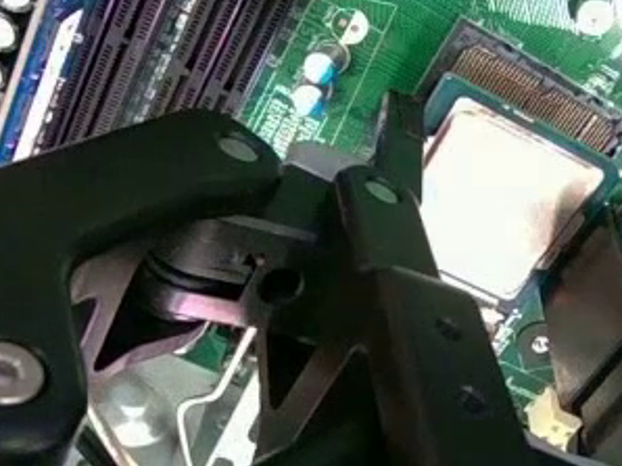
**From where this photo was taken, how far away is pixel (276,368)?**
4.3 inches

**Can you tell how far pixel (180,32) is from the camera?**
6.6 inches

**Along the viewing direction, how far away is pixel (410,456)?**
2.8 inches

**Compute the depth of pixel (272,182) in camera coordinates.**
4.3 inches

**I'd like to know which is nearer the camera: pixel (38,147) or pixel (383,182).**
Pixel (383,182)

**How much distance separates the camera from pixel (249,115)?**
6.9 inches

